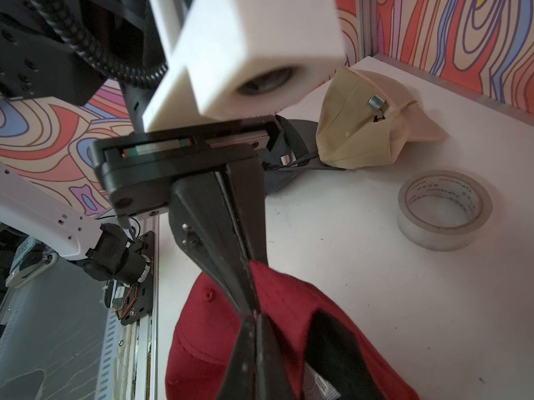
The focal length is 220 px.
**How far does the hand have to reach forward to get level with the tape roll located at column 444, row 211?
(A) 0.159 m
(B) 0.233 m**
(B) 0.233 m

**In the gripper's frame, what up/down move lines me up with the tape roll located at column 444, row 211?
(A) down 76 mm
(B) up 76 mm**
(A) down 76 mm

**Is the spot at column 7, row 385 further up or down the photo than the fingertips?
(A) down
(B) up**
(A) down

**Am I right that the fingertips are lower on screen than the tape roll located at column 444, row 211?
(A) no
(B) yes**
(B) yes

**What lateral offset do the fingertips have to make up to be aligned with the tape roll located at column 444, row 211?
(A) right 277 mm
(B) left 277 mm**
(A) right 277 mm

